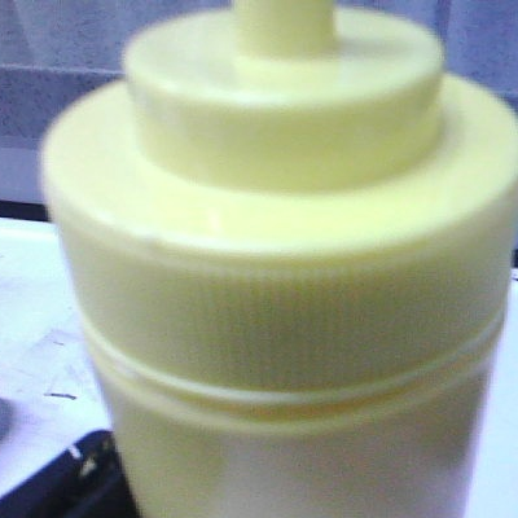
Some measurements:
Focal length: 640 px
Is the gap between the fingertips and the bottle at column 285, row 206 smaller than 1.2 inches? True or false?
false
